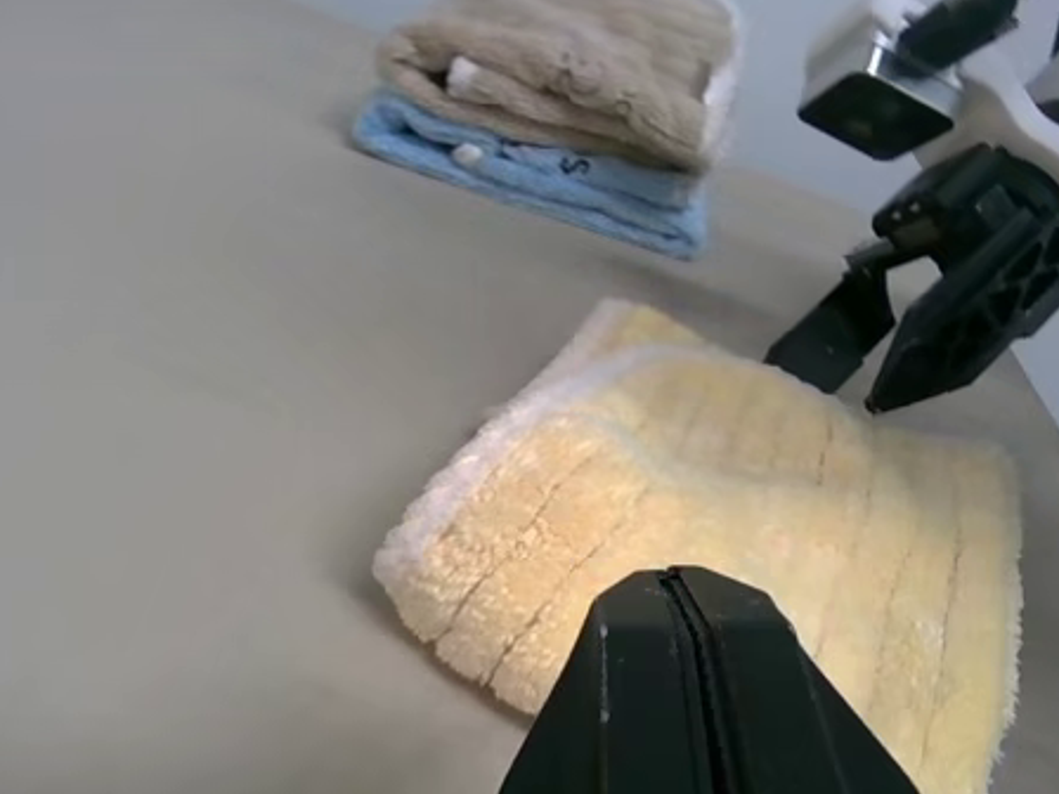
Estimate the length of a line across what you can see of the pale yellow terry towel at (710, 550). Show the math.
Real size ≈ 12.7 cm
Edges: (449, 464), (1015, 651)
Size in pixels = √((1015 - 449)² + (651 - 464)²) = 596 px
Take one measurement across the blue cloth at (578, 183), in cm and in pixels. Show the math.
Real size ≈ 15.7 cm
Edges: (360, 115), (705, 223)
Size in pixels = √((705 - 360)² + (223 - 115)²) = 362 px
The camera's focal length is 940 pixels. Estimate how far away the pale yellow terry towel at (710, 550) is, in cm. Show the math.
Depth = focal length × real size / size in pixels = 940 × 12.7 / 596 = 20.0 cm
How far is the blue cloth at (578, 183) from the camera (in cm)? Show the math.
Depth = focal length × real size / size in pixels = 940 × 15.7 / 362 = 40.8 cm
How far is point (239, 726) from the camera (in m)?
0.15
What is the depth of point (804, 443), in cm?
24.6
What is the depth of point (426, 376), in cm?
25.8
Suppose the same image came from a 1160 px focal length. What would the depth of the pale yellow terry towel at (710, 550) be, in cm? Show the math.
Depth = focal length × real size / size in pixels = 1160 × 12.7 / 596 = 24.7 cm
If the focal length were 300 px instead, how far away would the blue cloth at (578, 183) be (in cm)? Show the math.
Depth = focal length × real size / size in pixels = 300 × 15.7 / 362 = 13.0 cm
